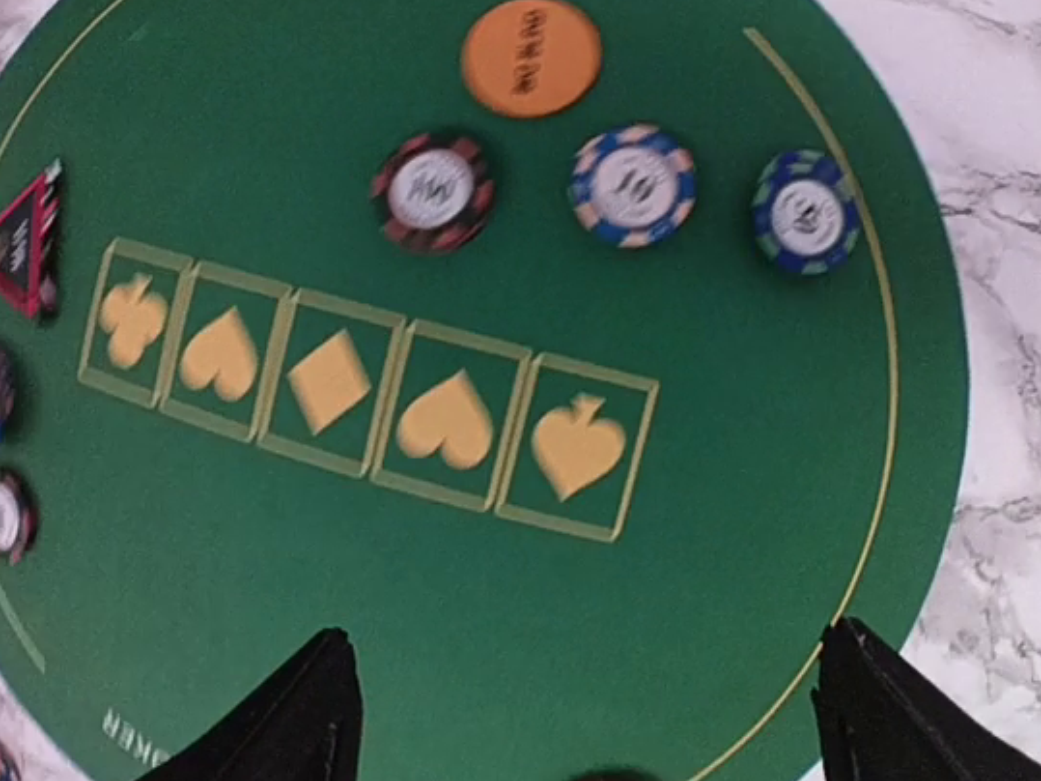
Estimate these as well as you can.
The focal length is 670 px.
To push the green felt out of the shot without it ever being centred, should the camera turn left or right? right
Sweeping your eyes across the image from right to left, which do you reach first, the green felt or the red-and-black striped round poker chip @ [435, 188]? the red-and-black striped round poker chip
